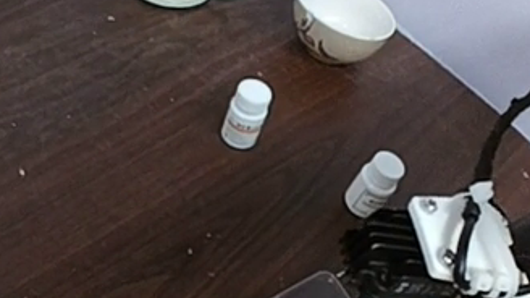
Question: Does hugging the right side of the frame give less or more clearance from the small white bottle at <378, 177> than hugging the left side? Return JSON.
Answer: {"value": "less"}

Question: For someone behind the camera facing the same way, is the small white bottle at <378, 177> on their right-hand side? Return JSON.
Answer: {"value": "yes"}

